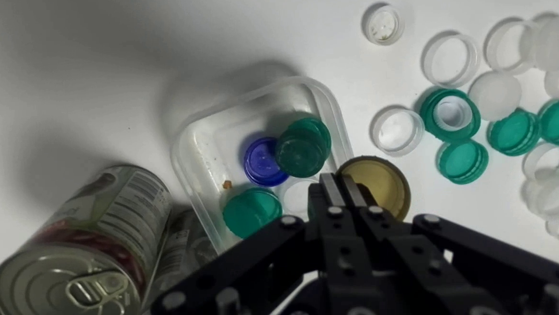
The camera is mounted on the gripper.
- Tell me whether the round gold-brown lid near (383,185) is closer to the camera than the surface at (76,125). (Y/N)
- Y
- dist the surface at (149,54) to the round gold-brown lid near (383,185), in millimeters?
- 182 mm
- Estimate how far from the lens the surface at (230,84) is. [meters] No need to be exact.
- 0.25 m
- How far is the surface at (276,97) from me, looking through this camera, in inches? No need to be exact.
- 10 in
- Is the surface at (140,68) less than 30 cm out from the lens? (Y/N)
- Y
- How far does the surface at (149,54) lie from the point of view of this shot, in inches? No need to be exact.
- 9 in
